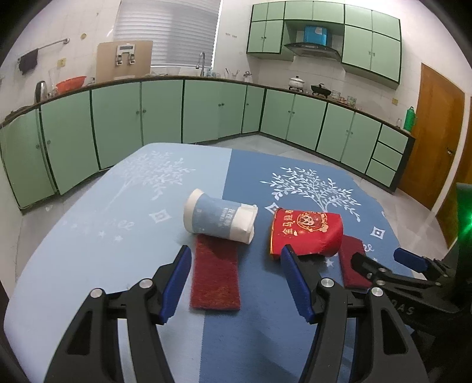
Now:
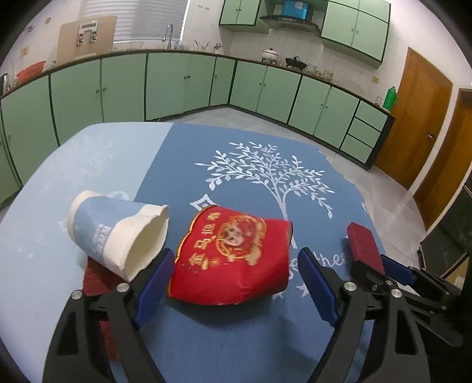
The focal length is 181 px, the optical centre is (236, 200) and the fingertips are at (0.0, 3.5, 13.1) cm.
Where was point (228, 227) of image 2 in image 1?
[302, 216]
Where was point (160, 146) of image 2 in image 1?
[228, 166]
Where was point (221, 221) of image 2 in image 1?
[296, 213]
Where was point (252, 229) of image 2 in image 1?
[318, 217]
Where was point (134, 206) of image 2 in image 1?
[234, 203]
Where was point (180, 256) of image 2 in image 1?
[274, 230]
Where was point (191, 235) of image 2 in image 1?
[277, 220]
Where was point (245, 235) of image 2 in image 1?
[314, 220]
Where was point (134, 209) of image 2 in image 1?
[237, 204]
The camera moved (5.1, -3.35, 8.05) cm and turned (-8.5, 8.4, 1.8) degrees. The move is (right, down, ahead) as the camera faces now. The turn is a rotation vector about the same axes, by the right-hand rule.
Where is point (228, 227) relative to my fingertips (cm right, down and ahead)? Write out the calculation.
In image 1: (302, 216)
Lens distortion: too large to triangulate
Estimated depth ≈ 12.8 cm
Right of the camera = (x - centre x) * depth / focal length = (228 - 236) * 12.8 / 181 = -0.6 cm
Down from the camera = (y - centre y) * depth / focal length = (227 - 200) * 12.8 / 181 = 1.9 cm
Offset = (right, down, depth) - fingertips = (-0.6, 1.9, 12.8) - (0.0, 3.5, 13.1) = (-0.6, -1.6, -0.3) cm
Between the fingers? maybe
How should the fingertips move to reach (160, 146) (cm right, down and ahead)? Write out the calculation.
In image 1: (228, 166)
Lens distortion: too large to triangulate
Estimated depth ≈ 27.0 cm
Right of the camera ≈ -12.4 cm
Down from the camera ≈ -9.0 cm
Offset = (right, down, depth) - fingertips = (-12.4, -9.0, 27.0) - (0.0, 3.5, 13.1) = (-12.4, -12.5, 13.9) cm
Between the fingers? no
